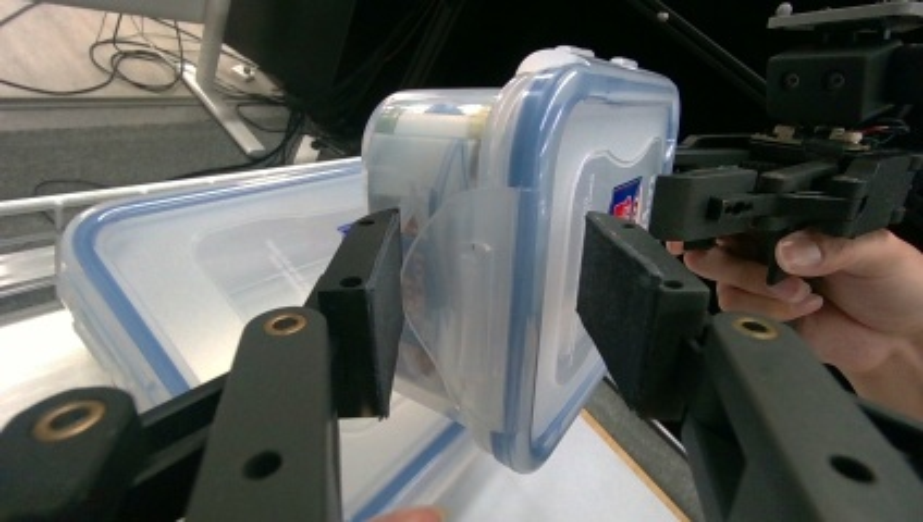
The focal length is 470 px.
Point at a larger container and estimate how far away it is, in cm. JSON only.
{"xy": [495, 162], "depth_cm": 10.3}
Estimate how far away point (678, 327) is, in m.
0.081
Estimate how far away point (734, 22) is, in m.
0.957
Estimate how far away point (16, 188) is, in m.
1.122
